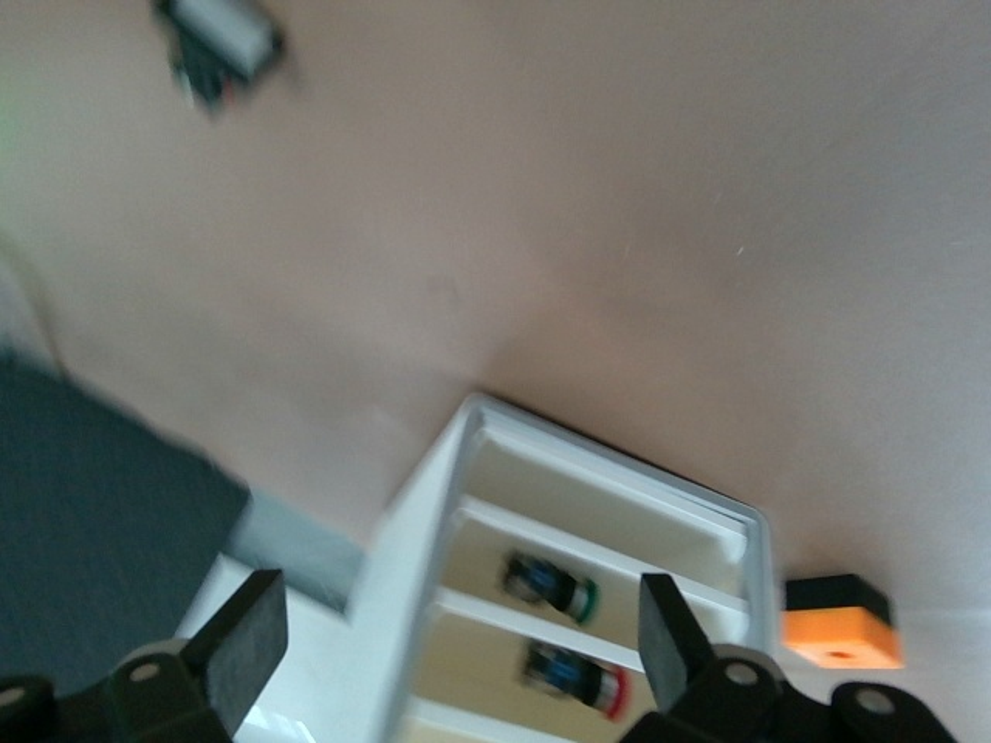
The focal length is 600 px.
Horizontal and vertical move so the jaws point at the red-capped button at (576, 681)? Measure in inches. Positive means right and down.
[2.6, 7.3]
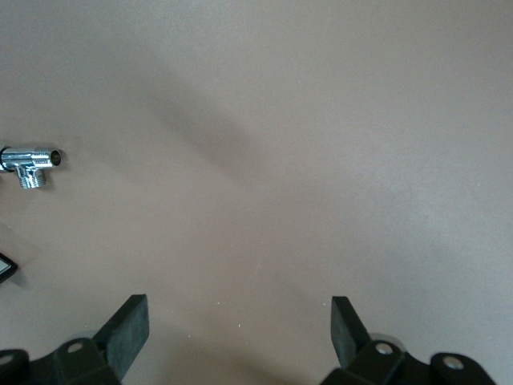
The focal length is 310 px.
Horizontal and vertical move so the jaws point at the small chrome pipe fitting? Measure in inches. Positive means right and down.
[-7.7, -3.3]
